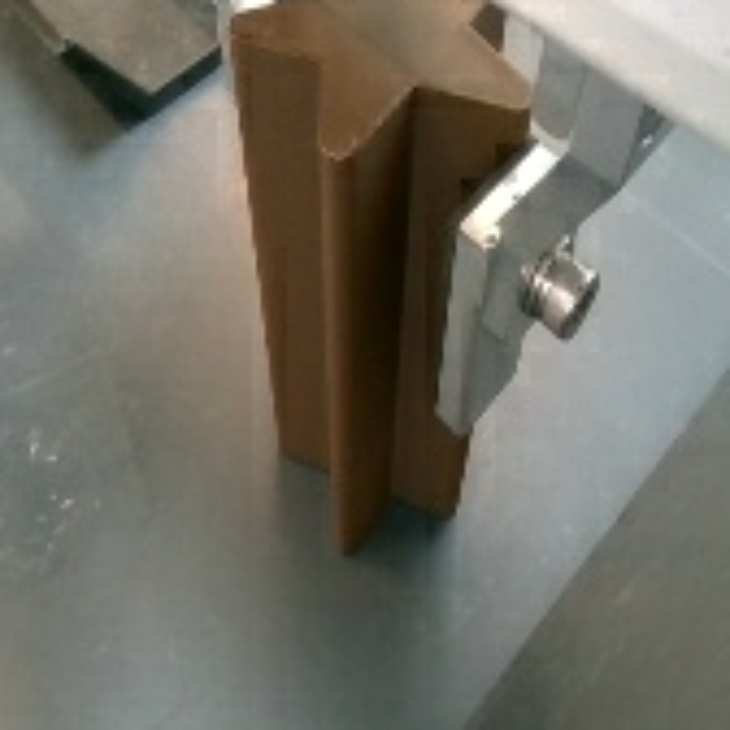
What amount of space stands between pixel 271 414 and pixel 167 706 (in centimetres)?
7.0

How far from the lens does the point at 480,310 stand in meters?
0.116

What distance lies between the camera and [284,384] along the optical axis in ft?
0.561

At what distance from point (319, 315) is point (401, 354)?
0.065ft

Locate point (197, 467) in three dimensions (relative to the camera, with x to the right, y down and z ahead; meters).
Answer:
(-0.049, 0.023, 0.196)

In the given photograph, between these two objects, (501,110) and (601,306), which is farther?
(601,306)

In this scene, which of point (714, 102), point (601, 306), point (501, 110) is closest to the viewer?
point (714, 102)

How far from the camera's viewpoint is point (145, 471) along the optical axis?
196 millimetres

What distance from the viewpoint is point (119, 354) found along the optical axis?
8.48 inches

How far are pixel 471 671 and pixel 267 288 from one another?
3.44 inches

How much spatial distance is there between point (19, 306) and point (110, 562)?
84 mm

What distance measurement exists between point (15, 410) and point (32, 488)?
2.3cm

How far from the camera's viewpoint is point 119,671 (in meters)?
0.168

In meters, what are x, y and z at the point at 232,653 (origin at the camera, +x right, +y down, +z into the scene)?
(-0.034, 0.056, 0.171)

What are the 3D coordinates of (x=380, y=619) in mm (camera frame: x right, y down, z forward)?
(4, 50, 175)

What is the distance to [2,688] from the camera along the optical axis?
0.544 feet

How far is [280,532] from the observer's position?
0.187m

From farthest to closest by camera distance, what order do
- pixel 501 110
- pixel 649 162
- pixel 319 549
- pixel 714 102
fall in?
pixel 649 162
pixel 319 549
pixel 501 110
pixel 714 102

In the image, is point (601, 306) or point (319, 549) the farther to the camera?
point (601, 306)

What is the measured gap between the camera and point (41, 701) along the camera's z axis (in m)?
0.165

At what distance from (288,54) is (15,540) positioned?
0.433 ft

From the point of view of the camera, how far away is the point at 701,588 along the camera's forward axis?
0.142 m

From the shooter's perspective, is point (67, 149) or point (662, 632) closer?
point (662, 632)
